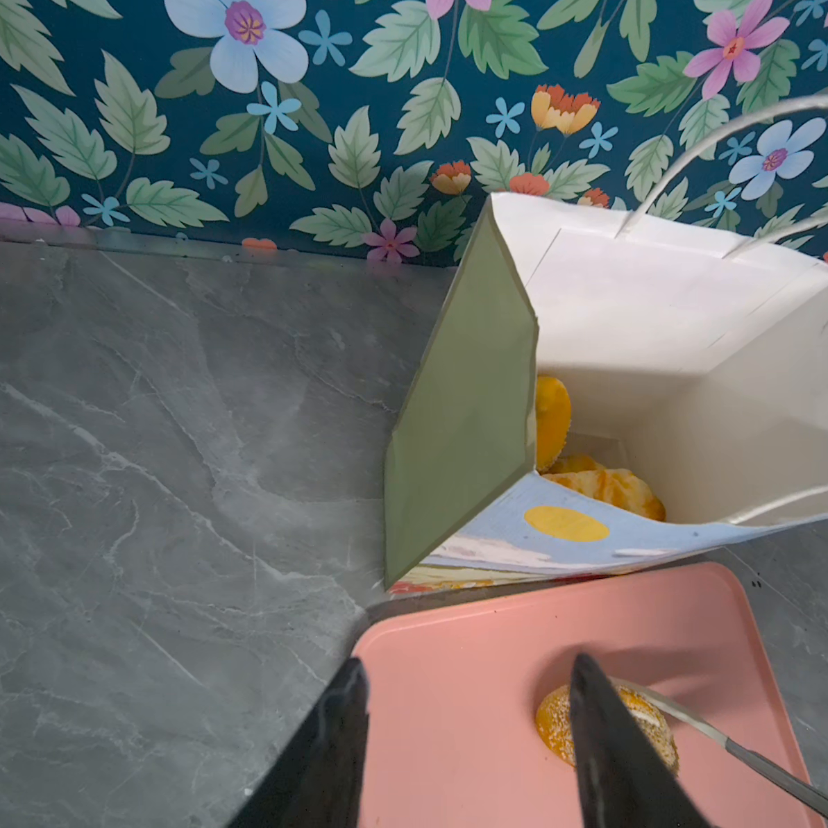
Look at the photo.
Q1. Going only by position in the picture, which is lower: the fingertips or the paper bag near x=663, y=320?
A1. In the picture, the fingertips appear lower than the paper bag near x=663, y=320.

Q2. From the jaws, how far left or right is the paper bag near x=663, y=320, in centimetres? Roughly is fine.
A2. That's 12 cm to the right.

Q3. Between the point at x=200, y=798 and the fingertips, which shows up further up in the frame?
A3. In the frame, the fingertips appear further up.

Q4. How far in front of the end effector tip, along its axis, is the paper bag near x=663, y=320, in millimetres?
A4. Around 212 mm to go.

